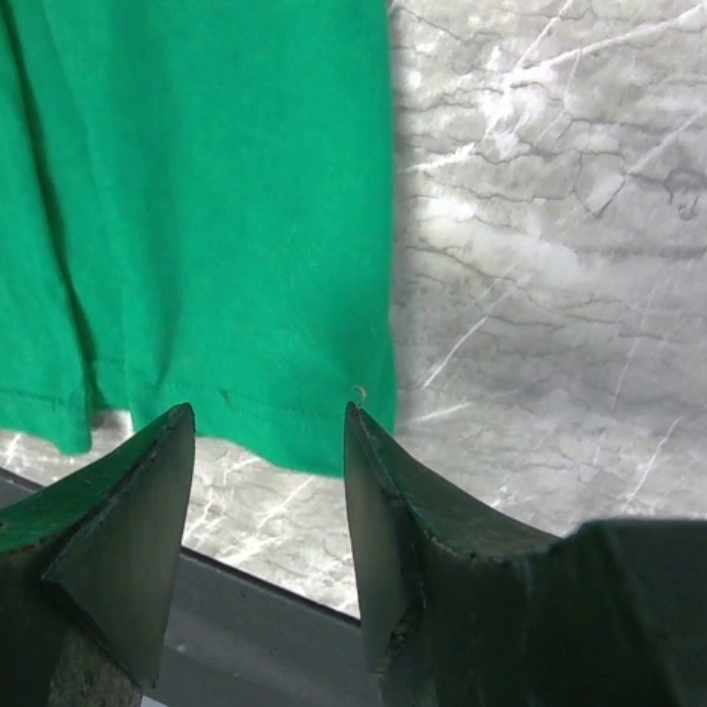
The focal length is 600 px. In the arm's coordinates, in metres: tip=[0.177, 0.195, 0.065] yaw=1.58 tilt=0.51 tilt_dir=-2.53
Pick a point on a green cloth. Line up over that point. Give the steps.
Green cloth: at (88, 199)
Going straight down, the gripper lands at: (320, 337)
Gap right in the image: about -0.082 m
Gap up in the image: about 0.040 m
Image right, in the arm's axes = (cos(yaw), sin(yaw)) = (cos(1.58), sin(1.58)) = (-0.009, 1.000)
Image up, in the arm's axes = (-sin(yaw), cos(yaw)) = (-1.000, -0.009)
Move = gap right * image right + gap up * image up = -0.082 * (-0.009, 1.000) + 0.040 * (-1.000, -0.009) = (-0.039, -0.082) m
Target = tip + move = (0.177, 0.195) + (-0.039, -0.082) = (0.138, 0.113) m
Length of the move = sqrt((-0.039)^2 + (-0.082)^2) = 0.091 m
Already lined up (within 0.02 m)? 0.091 >= 0.02, so no
